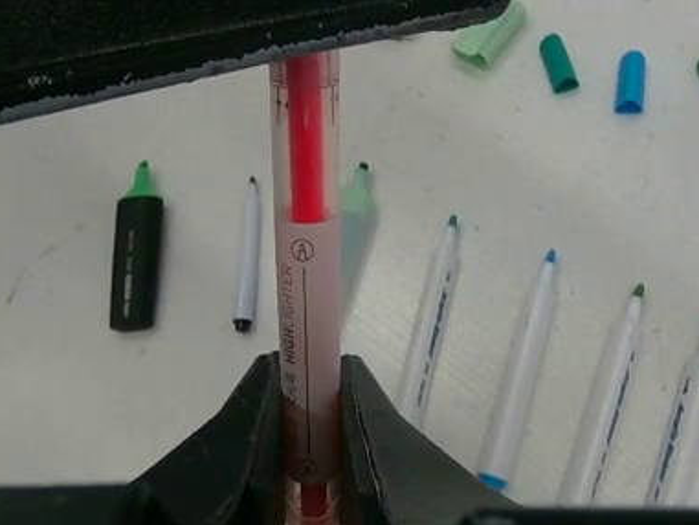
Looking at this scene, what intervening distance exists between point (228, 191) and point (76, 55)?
0.323m

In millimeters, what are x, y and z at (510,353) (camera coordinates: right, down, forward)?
(71, 40, 324)

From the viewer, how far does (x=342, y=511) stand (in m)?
0.126

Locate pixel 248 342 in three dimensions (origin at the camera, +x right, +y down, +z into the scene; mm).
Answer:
(-50, 40, 358)

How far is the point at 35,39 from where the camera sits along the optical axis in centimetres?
7.4

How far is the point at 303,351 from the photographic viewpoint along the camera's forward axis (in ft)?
0.377

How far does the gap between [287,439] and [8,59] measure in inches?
2.87

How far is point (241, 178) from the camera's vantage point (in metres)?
0.398

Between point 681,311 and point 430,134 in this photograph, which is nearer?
point 681,311

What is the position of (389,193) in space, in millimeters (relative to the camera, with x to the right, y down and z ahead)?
(20, -35, 372)

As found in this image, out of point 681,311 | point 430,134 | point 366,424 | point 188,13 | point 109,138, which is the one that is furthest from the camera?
point 109,138

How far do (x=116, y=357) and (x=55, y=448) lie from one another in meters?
0.055

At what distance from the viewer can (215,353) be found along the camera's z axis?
36.0 cm

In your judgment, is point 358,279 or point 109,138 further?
point 109,138

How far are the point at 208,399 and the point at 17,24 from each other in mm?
295

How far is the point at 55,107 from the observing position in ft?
0.249

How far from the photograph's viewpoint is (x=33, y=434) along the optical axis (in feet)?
1.206

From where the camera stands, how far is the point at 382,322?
0.346 metres

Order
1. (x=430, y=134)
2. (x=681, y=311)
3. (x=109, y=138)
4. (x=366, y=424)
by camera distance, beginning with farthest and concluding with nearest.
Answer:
(x=109, y=138), (x=430, y=134), (x=681, y=311), (x=366, y=424)

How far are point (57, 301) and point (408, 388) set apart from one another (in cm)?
20.5

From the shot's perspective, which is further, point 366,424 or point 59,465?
point 59,465

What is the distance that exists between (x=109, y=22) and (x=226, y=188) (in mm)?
325

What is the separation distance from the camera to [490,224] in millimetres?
352
